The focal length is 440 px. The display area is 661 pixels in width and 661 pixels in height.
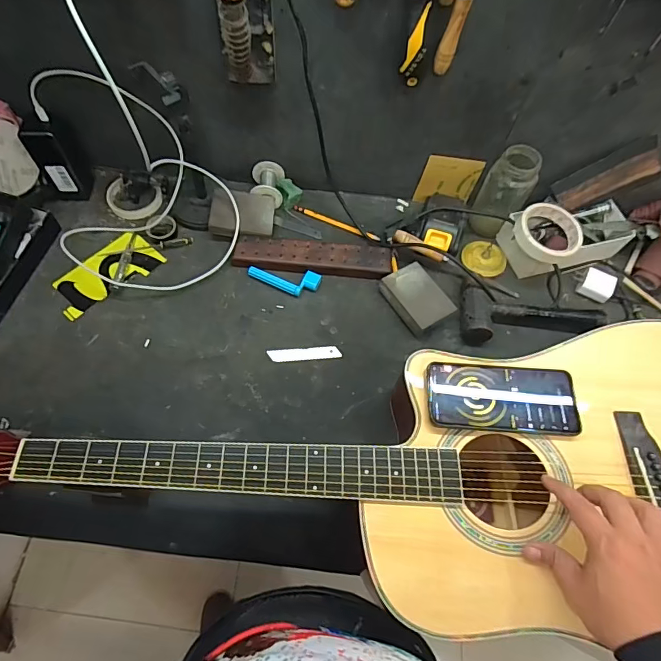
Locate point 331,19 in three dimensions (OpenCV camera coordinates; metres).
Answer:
(0.000, -0.367, 0.540)

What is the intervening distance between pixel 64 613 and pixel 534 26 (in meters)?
1.607

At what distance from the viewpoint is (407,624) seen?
39.8cm

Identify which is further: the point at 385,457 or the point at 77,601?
the point at 77,601

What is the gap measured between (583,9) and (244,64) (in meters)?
0.384

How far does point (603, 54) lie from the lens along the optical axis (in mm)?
566

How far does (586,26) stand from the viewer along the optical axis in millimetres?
539

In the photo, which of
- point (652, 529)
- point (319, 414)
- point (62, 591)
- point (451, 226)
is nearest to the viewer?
point (652, 529)

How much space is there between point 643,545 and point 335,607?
0.292m

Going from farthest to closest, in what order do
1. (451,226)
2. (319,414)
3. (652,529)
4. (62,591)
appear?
(62,591) → (451,226) → (319,414) → (652,529)

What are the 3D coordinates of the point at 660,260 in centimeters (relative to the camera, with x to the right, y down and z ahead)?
(50.9, -10.6, 71.7)

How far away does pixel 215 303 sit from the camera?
2.167 feet

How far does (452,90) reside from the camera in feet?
2.028

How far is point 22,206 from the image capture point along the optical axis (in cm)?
63.1

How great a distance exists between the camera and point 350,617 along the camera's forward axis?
0.451 meters

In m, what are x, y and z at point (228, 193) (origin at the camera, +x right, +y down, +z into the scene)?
(-0.159, -0.210, 0.680)

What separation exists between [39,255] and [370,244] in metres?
0.522

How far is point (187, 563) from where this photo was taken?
118.9cm

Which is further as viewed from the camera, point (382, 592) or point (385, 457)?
point (385, 457)

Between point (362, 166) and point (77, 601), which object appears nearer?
point (362, 166)

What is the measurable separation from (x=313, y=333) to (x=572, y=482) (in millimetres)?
371

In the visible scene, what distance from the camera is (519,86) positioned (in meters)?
0.610

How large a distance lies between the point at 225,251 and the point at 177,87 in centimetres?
22.6
